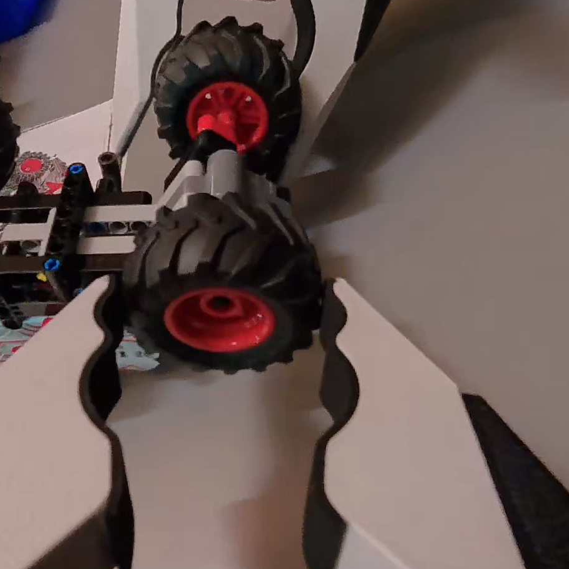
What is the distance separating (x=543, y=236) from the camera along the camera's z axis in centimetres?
21.8

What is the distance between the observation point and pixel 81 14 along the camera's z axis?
46.9 cm

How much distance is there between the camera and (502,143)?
0.827ft

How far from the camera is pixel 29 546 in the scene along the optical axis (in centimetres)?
5.9

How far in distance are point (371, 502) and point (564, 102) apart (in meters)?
0.243

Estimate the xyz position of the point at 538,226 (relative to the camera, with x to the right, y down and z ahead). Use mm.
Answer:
(99, -21, 221)

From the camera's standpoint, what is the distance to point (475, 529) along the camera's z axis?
70 mm

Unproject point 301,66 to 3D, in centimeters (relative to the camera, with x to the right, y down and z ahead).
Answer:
(0.4, -8.6, 21.5)

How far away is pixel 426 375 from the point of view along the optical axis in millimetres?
101

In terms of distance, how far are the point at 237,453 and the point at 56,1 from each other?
0.509 m

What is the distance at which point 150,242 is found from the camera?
12.4 centimetres

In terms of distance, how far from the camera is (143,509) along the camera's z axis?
18.3 centimetres

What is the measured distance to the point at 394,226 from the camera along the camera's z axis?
23.8 cm

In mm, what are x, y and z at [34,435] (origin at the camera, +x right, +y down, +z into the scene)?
(-42, 25, 76)
